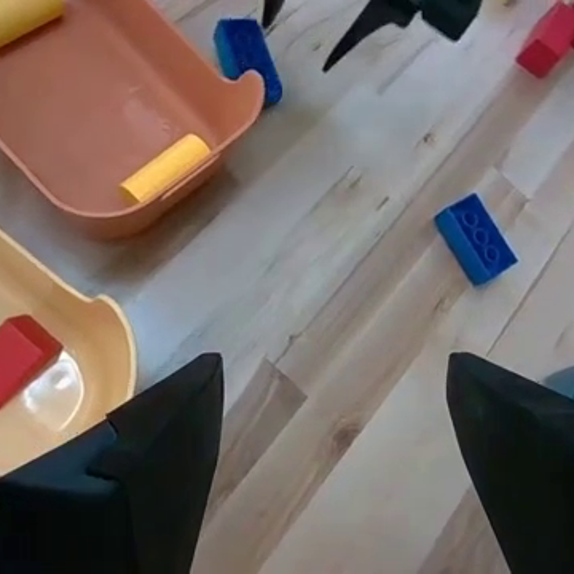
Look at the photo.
| fingertip plane to the blue block near (464, 222) | 11.6 in |
| fingertip plane to the yellow block near (139, 182) | 9.1 in |
| fingertip plane to the orange plastic bin near (85, 96) | 11.2 in |
| EE-frame vertical error the orange plastic bin near (85, 96) | 2.4 in up |
| the orange plastic bin near (85, 96) lateral offset from jaws | 5.9 in left |
| the yellow block near (139, 182) vert. offset from the gripper axis, wrist cam | 0.4 in up |
| TCP lateral offset to the yellow block near (139, 182) | 4.1 in left |
